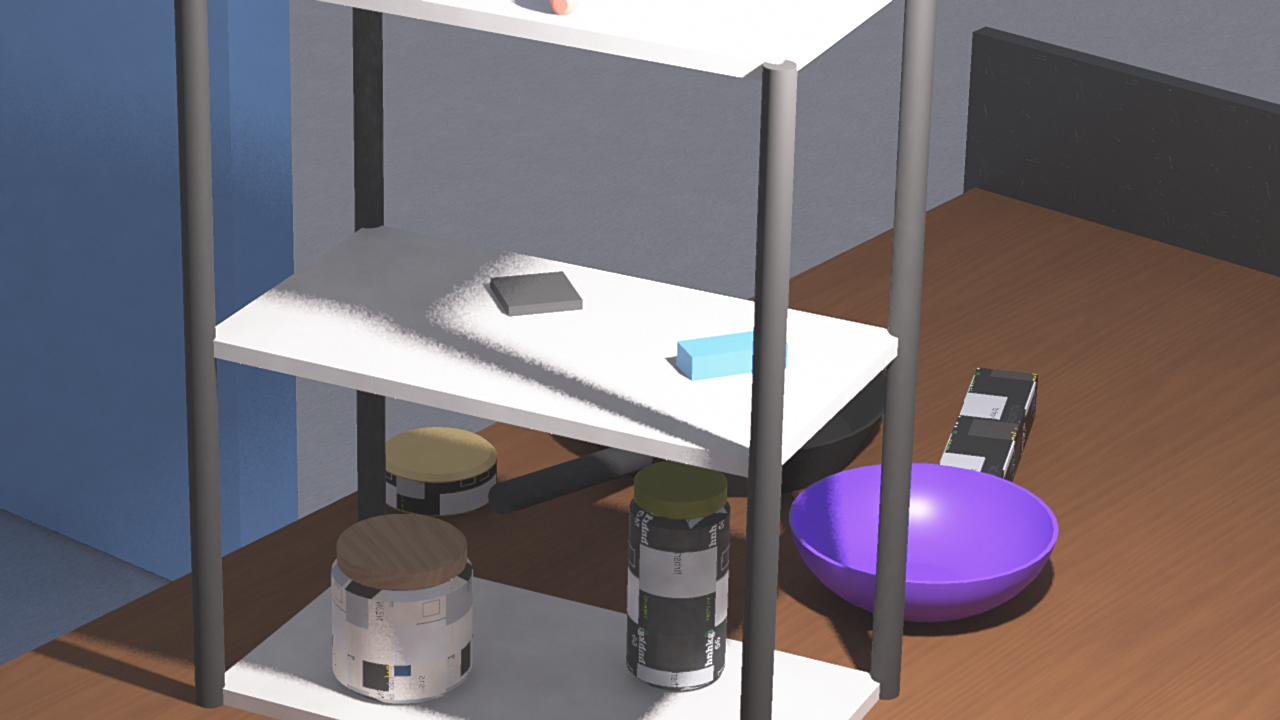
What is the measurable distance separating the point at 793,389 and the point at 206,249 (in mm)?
364

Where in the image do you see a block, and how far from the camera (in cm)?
(717, 356), 231.6 cm

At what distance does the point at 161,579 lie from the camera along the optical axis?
13.759 ft

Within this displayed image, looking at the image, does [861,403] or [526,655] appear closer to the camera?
[526,655]

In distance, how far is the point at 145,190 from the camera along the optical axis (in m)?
4.01

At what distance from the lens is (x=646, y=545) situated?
2.43 m

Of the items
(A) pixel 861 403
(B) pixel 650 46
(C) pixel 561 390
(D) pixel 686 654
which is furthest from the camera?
(A) pixel 861 403

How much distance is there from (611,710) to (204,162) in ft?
1.44

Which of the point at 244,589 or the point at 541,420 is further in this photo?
the point at 244,589

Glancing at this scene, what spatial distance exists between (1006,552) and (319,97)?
10.049 feet

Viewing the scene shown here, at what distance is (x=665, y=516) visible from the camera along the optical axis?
2415mm

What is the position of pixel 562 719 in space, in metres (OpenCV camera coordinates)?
(-0.049, 0.226, 2.430)

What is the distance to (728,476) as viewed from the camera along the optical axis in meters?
2.73

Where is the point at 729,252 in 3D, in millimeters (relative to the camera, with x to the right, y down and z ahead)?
(118, -141, 5073)

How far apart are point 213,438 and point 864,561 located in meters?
0.50

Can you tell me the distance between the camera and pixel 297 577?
2624 millimetres

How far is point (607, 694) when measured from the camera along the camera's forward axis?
2.46 meters

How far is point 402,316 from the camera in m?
2.40
